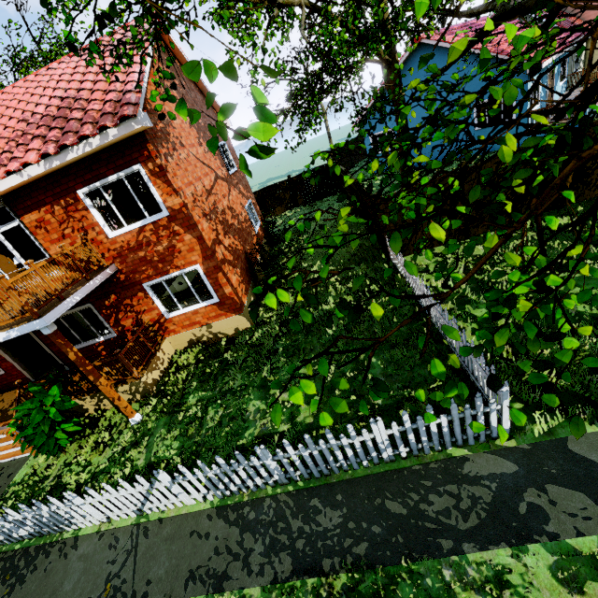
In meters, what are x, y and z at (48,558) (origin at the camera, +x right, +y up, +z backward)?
(-5.09, -5.26, -6.07)

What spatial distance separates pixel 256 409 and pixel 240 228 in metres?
8.19

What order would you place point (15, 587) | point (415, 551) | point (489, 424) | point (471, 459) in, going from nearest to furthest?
point (415, 551), point (471, 459), point (489, 424), point (15, 587)

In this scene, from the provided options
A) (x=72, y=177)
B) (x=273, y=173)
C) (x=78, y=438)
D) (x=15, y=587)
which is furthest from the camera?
(x=273, y=173)

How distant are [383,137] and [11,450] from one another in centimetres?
1310

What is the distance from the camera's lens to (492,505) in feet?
14.1

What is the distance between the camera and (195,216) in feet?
29.0

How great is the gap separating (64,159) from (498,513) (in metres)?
10.9

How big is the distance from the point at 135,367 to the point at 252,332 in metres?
3.87

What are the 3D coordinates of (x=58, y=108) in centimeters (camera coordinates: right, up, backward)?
(-644, 509, -800)

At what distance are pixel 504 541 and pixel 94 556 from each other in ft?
23.3

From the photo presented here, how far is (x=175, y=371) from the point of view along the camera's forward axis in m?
10.0

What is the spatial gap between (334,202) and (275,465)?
1816cm

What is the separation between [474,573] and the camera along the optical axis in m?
3.82

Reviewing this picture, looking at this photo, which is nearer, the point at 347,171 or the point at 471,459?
the point at 471,459

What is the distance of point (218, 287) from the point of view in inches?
377

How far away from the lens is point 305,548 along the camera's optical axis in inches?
184

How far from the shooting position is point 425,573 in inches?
157

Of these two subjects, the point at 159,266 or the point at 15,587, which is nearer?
the point at 15,587

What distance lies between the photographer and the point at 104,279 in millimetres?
8570

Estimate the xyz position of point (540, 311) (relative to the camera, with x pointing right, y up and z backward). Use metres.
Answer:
(1.70, -0.09, -2.10)

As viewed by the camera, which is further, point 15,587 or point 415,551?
point 15,587

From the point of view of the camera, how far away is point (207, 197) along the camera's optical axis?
10273 mm
